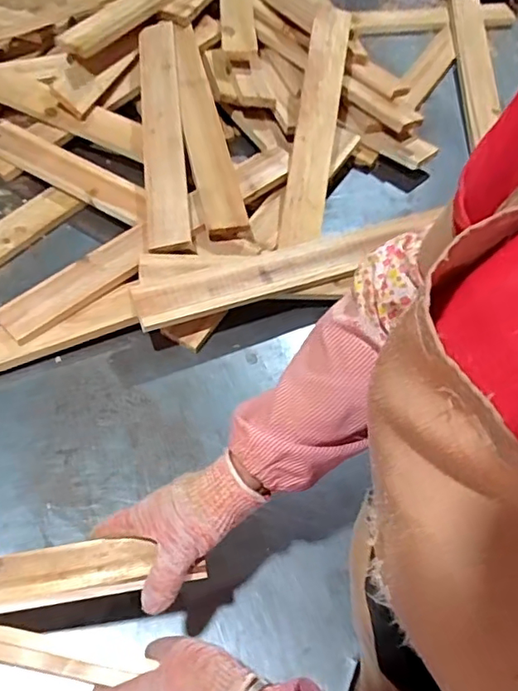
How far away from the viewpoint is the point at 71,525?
560 mm

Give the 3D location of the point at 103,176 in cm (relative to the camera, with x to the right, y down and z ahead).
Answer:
(-23.9, -23.6, 83.4)

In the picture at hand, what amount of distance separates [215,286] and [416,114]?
50.7cm

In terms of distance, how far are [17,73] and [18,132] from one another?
0.434 ft

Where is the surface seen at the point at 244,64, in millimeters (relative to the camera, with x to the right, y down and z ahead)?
(-33, -434, 954)

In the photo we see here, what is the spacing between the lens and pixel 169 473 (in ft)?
2.014

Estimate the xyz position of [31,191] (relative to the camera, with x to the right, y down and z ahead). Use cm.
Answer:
(-36.1, -22.5, 85.6)

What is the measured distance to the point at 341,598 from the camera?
54.2cm

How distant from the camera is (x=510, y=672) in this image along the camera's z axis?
185 millimetres

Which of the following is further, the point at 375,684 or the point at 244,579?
the point at 244,579

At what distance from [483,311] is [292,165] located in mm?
640

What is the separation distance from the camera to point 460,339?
24.1cm

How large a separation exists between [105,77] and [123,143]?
3.96 inches

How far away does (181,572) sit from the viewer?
1.362ft

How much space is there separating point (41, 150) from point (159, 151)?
201mm

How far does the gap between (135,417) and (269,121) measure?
0.555 metres

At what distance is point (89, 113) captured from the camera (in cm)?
88.2

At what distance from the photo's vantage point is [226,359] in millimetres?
713

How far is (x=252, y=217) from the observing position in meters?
0.820
